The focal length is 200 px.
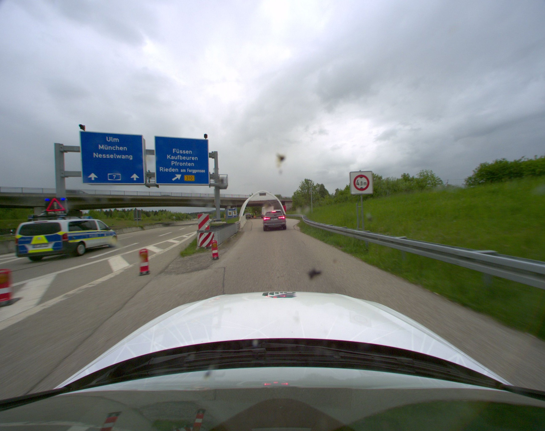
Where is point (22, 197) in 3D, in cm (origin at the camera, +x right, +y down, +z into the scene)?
(-4681, -314, 3767)

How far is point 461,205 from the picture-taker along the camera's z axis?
8329 millimetres

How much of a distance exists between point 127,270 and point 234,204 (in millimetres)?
61177

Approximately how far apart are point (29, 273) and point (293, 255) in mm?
9059

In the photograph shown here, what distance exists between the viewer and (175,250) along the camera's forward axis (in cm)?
1053

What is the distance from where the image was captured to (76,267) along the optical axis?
25.0 ft

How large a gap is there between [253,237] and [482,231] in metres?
11.0

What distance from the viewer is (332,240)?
374 inches

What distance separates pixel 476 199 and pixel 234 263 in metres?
10.2

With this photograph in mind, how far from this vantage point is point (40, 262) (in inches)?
363

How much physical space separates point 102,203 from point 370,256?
5823cm

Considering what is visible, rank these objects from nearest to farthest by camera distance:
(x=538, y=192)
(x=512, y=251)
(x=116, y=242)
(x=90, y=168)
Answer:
(x=512, y=251)
(x=538, y=192)
(x=116, y=242)
(x=90, y=168)

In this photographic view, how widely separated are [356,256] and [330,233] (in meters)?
4.75

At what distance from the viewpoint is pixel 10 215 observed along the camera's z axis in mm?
61880

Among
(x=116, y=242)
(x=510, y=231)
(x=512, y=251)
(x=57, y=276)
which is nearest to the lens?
(x=512, y=251)

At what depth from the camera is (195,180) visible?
73.1ft

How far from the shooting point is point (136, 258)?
8.68 metres

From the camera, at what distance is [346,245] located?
8.25 metres

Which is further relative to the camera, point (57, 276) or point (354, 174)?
point (354, 174)

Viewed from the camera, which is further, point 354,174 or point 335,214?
point 335,214

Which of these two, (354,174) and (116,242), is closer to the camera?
(354,174)

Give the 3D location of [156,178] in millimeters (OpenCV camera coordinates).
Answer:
(-12468, -3615, 21194)

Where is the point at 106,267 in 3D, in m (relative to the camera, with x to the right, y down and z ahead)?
(-6.05, 1.86, 7.25)
